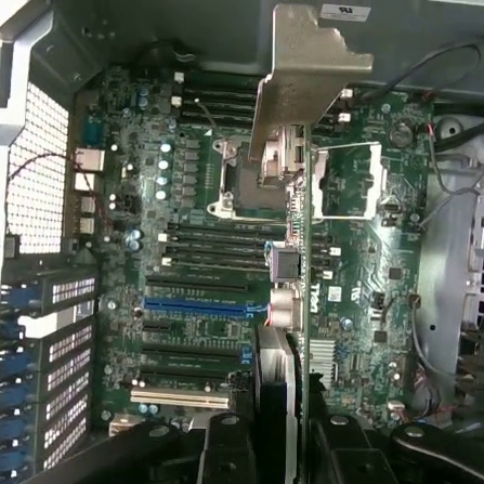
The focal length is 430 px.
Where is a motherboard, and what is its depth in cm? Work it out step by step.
Position in the image: (184, 226)
Edges: (81, 246), (418, 256)
Size in the image = √((418 - 81)² + (256 - 246)²) = 337 px
Real size ≈ 29.7 cm
Distance = focal length · real size / size in the image = 430 · 29.7 / 337 = 37.9 cm
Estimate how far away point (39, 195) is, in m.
0.296
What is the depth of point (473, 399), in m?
0.322
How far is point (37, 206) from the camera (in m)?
0.294
